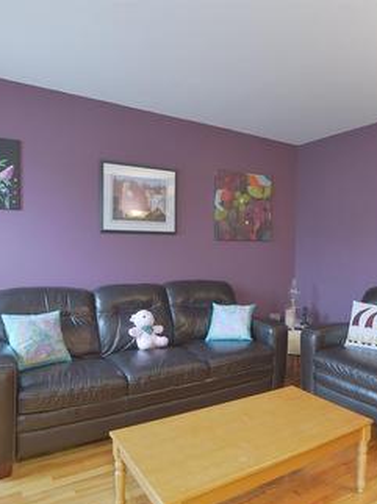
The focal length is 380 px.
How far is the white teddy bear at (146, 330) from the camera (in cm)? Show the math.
Edges: (136, 311), (160, 348)
Physical size ≈ 32.5 cm
Apparent size = √((160 − 136)² + (348 − 311)²) = 44 px
Depth = focal length × physical size ÷ apparent size = 380 × 32.5 ÷ 44 = 280.7 cm
